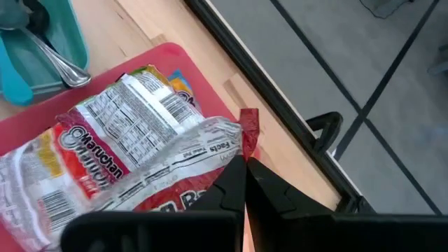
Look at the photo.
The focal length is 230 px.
How far do you reckon the surface at x=123, y=115 is from the red bin at x=151, y=54 in millimetres? 87
Guess how far the red bin at x=151, y=54 is from the lens. Report lengths in millimetres. 264
If I'm looking through this camera, how far away is the surface at x=23, y=104 in millimetres? 192
Find the distance between the surface at x=248, y=91 and the camera. Report lengths in millimetres. 389
Straight-line distance, the surface at x=23, y=104 to the surface at x=140, y=63 in millimetres? 113
